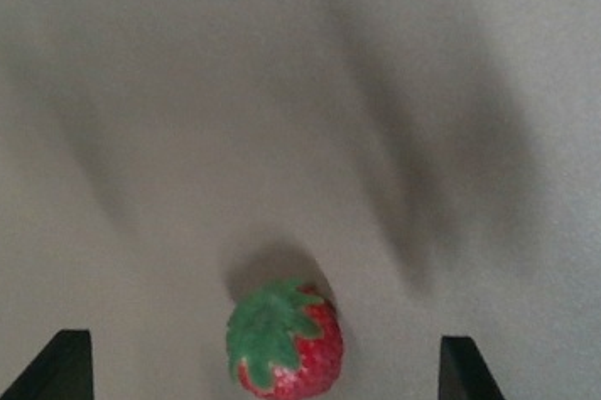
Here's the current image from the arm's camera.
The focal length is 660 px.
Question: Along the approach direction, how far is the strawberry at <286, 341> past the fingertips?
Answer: 0.6 cm

